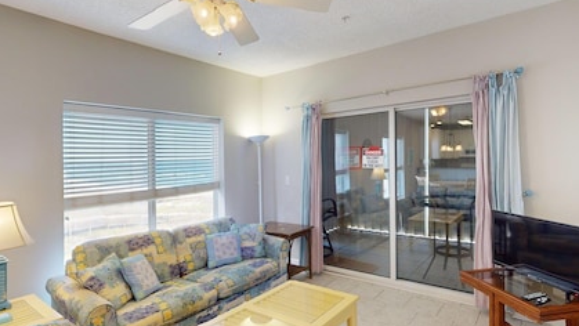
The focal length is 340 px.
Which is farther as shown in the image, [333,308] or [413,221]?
[413,221]

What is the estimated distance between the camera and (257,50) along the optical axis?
388 centimetres

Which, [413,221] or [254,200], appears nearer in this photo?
[413,221]

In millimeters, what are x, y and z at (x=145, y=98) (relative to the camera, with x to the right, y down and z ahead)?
(-1539, -673, 3617)

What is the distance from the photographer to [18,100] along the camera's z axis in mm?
2755

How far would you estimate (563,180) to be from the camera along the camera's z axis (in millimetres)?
2863

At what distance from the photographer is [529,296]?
7.18ft

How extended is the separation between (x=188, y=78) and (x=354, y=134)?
213cm

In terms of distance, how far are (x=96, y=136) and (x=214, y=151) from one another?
149 cm

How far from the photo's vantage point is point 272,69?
4.67 m

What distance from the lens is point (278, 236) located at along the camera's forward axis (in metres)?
3.96

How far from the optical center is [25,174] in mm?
2762

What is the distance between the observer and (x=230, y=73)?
15.0 feet

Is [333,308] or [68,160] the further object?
[68,160]

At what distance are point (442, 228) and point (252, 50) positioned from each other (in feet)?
9.50

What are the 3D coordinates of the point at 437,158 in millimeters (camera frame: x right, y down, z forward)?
(1556, -38, 3583)

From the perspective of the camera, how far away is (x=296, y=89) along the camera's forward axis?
467 cm

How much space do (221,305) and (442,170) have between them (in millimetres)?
2587

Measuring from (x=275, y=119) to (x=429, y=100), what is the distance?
82.9 inches

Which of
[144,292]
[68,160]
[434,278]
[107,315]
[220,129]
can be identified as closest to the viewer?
[107,315]

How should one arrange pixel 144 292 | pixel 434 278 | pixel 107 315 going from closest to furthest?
pixel 107 315, pixel 144 292, pixel 434 278

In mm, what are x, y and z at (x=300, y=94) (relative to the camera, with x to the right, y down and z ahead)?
(143, -908, 4623)

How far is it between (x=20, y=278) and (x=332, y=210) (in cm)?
335
